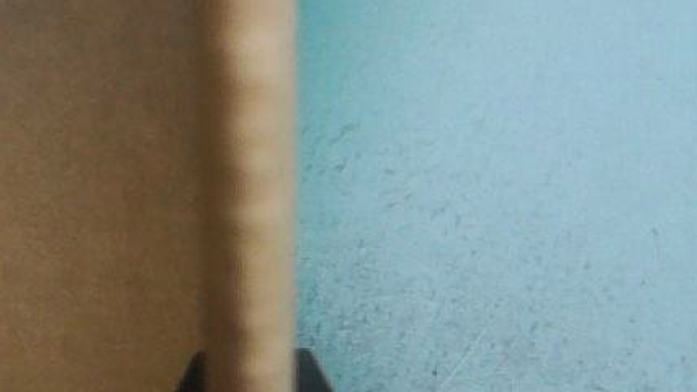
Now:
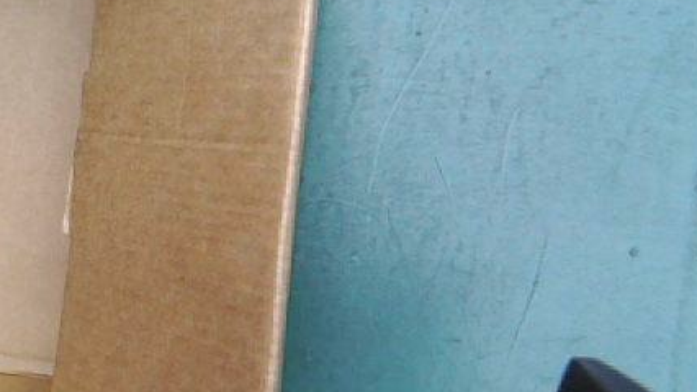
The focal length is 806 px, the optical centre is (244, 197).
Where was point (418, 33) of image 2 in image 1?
[433, 372]
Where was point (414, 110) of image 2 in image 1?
out of view
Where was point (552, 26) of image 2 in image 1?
out of view
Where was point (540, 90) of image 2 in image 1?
out of view
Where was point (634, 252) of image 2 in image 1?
out of view
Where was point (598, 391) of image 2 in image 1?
on the gripper
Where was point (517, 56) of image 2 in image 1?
out of view
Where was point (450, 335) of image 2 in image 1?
out of view
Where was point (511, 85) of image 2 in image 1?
out of view
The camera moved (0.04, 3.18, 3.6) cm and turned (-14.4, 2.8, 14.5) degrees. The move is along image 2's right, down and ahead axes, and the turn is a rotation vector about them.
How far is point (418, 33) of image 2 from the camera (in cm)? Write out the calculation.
Match in image 1: (433, 372)
Lens distortion: small
With the camera's turn undone = (433, 372) rotated by (14.4, -2.8, -14.5) degrees = (401, 122)
Parallax in y = 122 - 33 = 89 px
Pixels from centre = 122 - 197 = -75 px
Depth = (focal length × move down - pixels from centre × move ahead) / parallax = (806 × 3.18 - (-75) × 3.6) / 89 = (2563.08 - (-270)) / 89 = 2833.08 / 89 = 31.8 cm
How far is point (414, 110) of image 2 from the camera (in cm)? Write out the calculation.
Match in image 1: out of view, so can't triangulate
Depth by eye ≈ 32.0 cm
